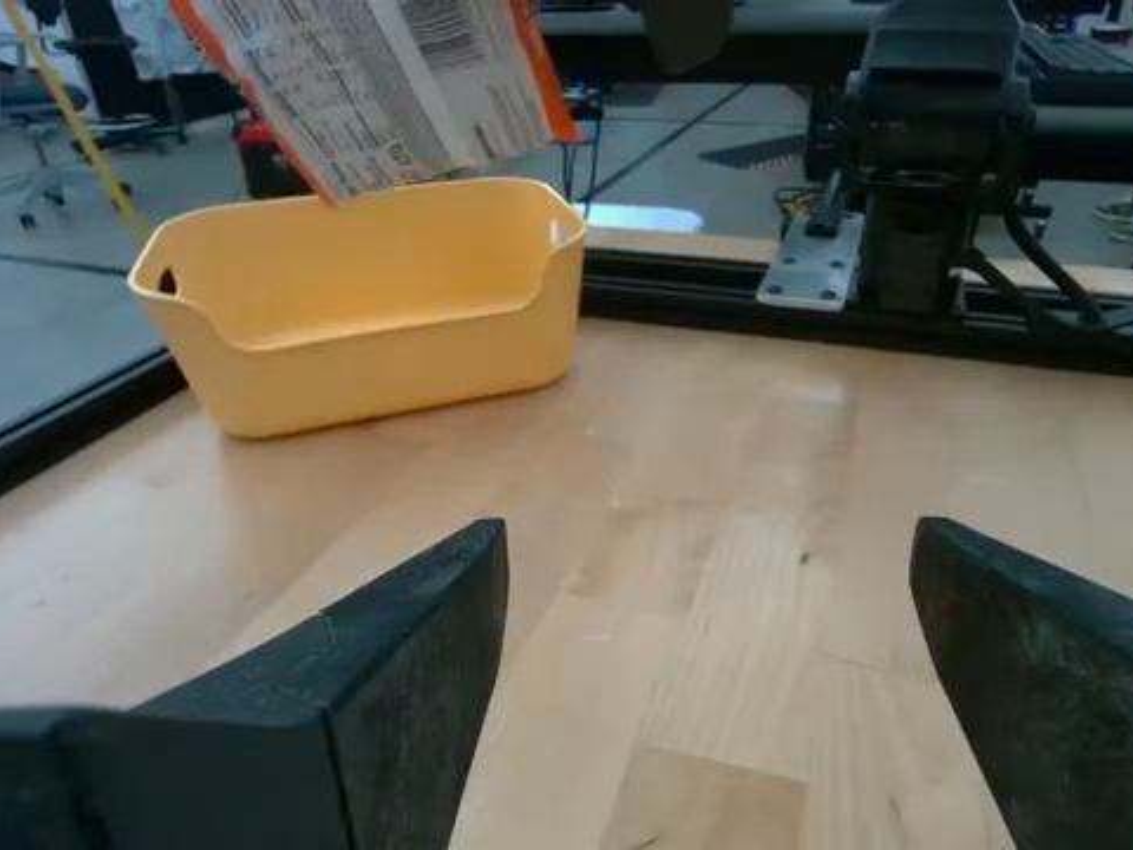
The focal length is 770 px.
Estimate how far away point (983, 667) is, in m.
0.088
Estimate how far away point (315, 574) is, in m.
0.277
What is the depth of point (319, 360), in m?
0.336
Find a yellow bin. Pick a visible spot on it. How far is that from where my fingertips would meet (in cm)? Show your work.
Where the fingertips would meet: at (716, 566), depth ≈ 11.0 cm
Yellow bin: at (369, 308), depth ≈ 44.5 cm
Forward = object depth - fingertip depth = 44.5 - 11.0 = 33.5 cm
Right of the fingertips ≈ -17.1 cm
Down from the fingertips ≈ -9.1 cm
Straight-line distance = sqrt(forward^2 + right^2 + down^2) = sqrt(33.5^2 + (-17.1)^2 + (-9.1)^2) = 38.7 cm
